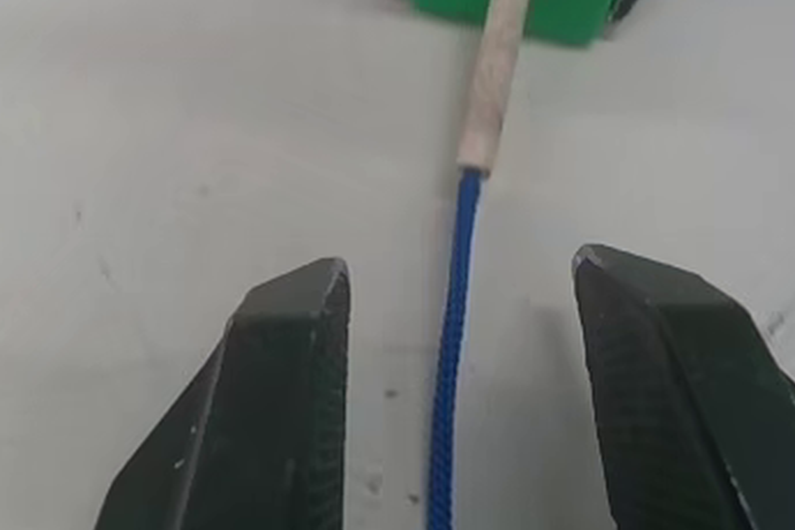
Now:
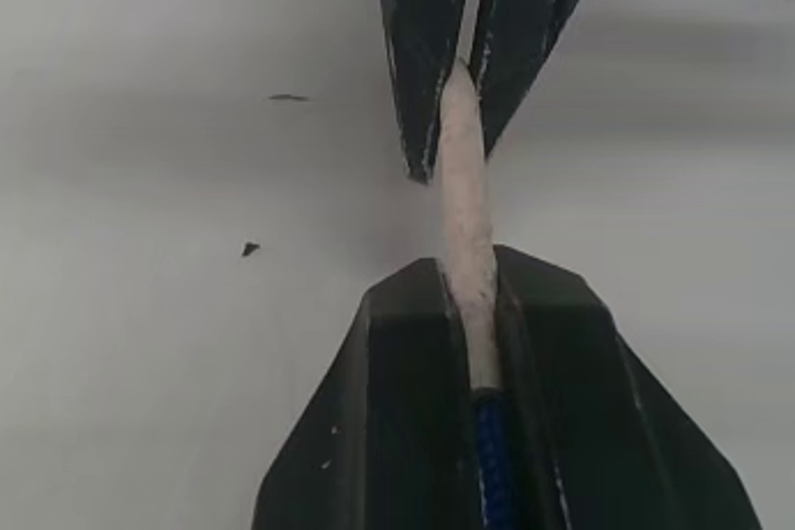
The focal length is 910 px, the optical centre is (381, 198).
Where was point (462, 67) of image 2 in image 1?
moved
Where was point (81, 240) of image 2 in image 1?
out of view
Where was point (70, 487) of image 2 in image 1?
[152, 71]
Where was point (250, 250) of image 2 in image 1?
out of view
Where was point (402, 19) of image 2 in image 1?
moved
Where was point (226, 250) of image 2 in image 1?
out of view
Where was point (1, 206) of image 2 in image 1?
out of view
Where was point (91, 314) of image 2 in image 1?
out of view
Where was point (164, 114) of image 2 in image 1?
out of view
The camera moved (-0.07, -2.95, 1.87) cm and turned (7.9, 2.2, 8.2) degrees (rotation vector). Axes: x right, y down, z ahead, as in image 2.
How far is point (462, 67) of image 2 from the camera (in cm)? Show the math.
Same point in image 1: it moved, so can't triangulate
Depth ≈ 11.9 cm
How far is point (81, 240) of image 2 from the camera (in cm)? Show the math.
Same point in image 1: out of view, so can't triangulate
Depth ≈ 13.0 cm
